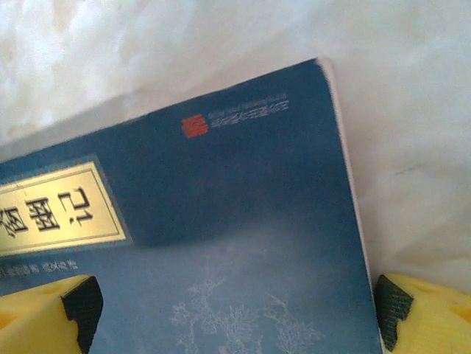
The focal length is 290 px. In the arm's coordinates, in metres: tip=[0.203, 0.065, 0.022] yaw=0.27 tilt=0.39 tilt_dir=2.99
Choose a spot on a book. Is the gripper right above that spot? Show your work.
Book: at (243, 191)
Spot straight below the gripper: (241, 282)
Gap right in the picture ~ 0.001 m
Gap up in the picture ~ 0.032 m
Picture right, in the arm's axes = (cos(yaw), sin(yaw)) = (cos(0.27), sin(0.27)) = (0.964, 0.267)
Picture up, in the arm's axes = (-sin(yaw), cos(yaw)) = (-0.267, 0.964)
Move = gap right * picture right + gap up * picture up = 0.001 * (0.964, 0.267) + 0.032 * (-0.267, 0.964) = (-0.008, 0.031) m
New position = tip + move = (0.203, 0.065) + (-0.008, 0.031) = (0.195, 0.096) m
Distance to move = sqrt((-0.008)**2 + 0.031**2) = 0.032 m
Lined up (within 0.02 m)? 0.032 >= 0.02, so no
